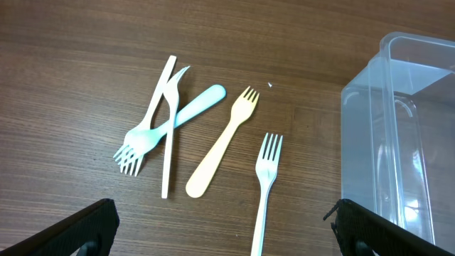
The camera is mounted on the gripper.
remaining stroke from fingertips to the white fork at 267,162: 16.4 centimetres
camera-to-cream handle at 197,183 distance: 26.6 centimetres
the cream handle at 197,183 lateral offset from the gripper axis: 3.4 centimetres left
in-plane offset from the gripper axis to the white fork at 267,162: 4.9 centimetres right and 8.9 centimetres down
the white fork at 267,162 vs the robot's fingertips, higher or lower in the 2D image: higher
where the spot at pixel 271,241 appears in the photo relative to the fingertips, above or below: below
